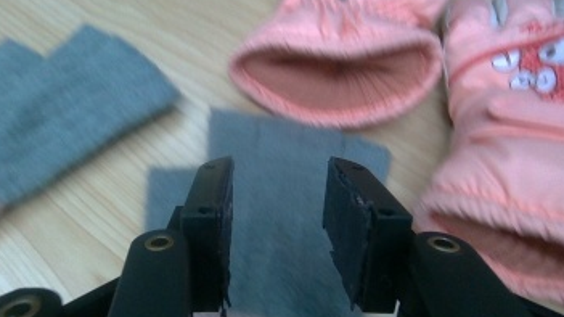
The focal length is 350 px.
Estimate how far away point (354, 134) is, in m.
0.190
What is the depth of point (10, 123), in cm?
17.7
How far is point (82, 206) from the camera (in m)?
0.169
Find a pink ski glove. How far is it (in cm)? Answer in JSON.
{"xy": [336, 65], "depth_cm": 17.2}
